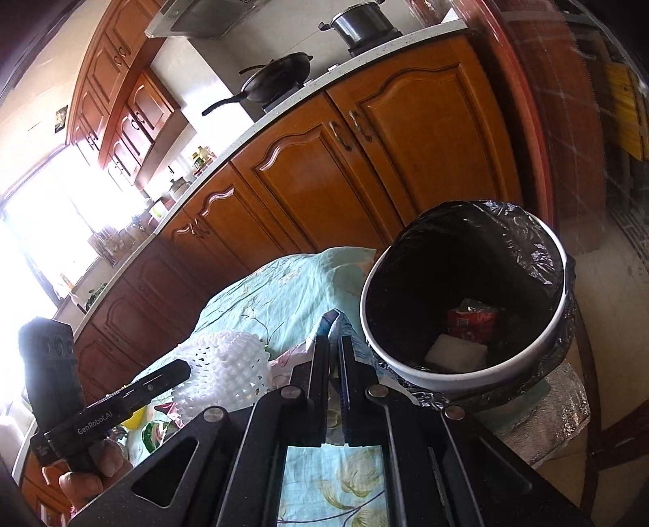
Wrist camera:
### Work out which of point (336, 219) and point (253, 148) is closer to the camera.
point (253, 148)

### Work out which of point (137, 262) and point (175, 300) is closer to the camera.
point (137, 262)

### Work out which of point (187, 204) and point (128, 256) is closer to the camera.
point (187, 204)

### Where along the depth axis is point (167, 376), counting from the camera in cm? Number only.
14.9

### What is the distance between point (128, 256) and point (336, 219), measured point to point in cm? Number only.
157.1

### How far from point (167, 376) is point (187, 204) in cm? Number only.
116.2

